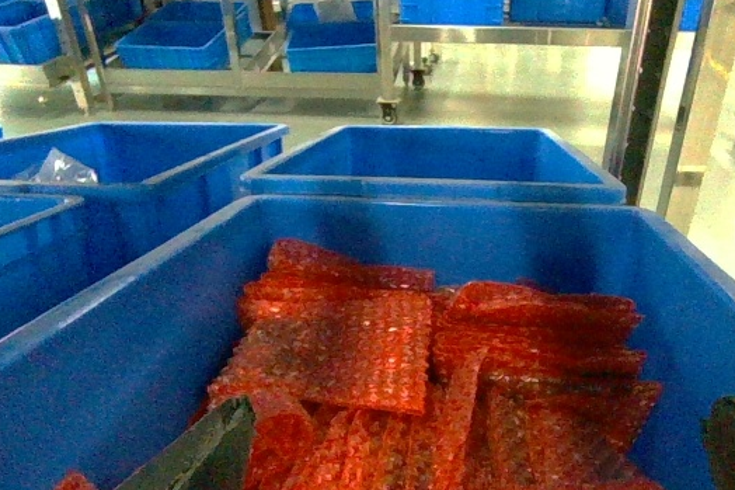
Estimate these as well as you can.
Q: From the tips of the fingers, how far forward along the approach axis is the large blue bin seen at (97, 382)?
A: 13.5 centimeters
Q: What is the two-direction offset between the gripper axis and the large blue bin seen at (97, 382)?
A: Left: 17.1 centimeters, down: 10.9 centimeters
